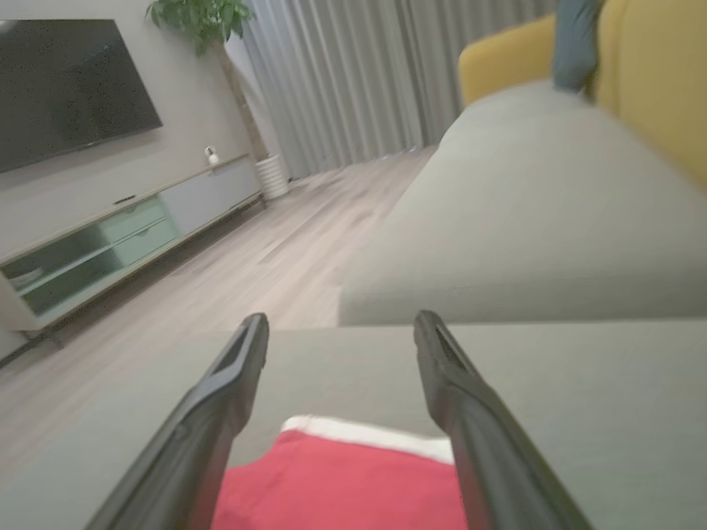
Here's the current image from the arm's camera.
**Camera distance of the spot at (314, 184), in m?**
3.570 metres.

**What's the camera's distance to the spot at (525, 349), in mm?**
310 millimetres.

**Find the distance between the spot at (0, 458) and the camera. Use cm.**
103.5 centimetres.

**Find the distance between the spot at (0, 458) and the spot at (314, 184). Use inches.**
118.0 inches.

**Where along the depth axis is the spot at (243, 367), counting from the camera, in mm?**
83 millimetres.

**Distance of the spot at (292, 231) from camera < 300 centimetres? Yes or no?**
Yes.

